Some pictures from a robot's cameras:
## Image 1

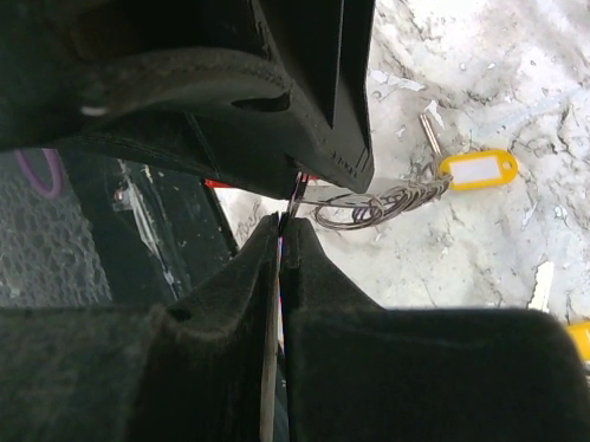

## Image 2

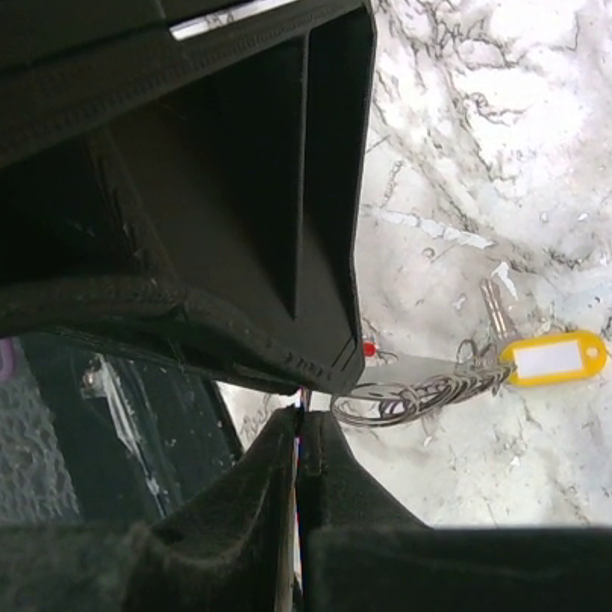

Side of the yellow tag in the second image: right.
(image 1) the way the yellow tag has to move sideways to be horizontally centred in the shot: left.
